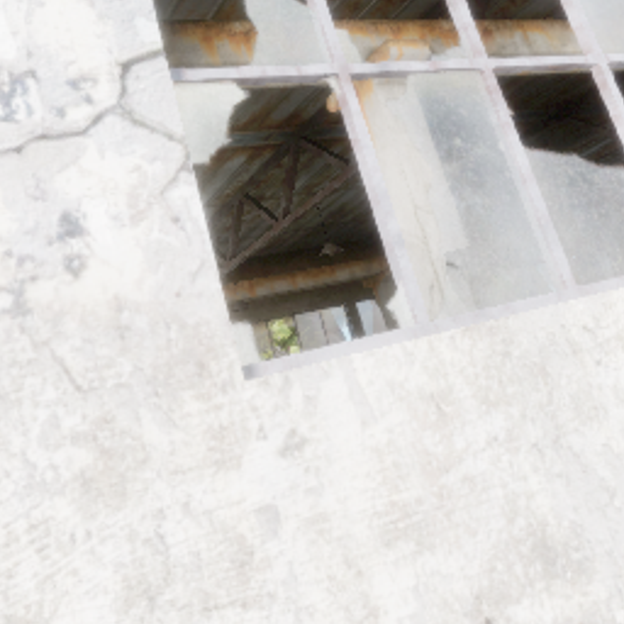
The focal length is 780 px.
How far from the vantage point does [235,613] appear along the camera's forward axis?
271 cm

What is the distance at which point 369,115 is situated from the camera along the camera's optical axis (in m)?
7.45

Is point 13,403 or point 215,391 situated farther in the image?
point 215,391

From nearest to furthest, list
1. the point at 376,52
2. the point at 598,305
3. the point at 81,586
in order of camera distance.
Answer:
1. the point at 81,586
2. the point at 598,305
3. the point at 376,52

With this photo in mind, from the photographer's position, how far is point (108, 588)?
8.34 ft

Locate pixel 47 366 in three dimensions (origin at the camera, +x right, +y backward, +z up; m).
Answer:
(-0.86, -2.58, -0.16)

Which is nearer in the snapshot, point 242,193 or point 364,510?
point 364,510

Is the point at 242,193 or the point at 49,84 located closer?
the point at 49,84

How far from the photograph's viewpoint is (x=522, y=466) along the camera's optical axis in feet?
11.0

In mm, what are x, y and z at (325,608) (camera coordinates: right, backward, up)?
(34, -2848, -944)

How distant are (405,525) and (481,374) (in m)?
0.70

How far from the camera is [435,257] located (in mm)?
7122

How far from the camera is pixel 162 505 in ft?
8.74

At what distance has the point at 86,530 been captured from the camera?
2.54m

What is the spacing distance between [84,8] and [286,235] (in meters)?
19.3

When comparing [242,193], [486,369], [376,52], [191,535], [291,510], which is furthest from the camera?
[242,193]

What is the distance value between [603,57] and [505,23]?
420cm

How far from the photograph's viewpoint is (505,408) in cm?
338

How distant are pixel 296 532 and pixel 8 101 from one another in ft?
5.96

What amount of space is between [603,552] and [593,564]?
0.24ft

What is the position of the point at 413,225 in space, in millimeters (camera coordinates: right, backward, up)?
(920, -7227, 834)

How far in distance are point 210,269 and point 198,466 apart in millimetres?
684

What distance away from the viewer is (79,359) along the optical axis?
2631mm
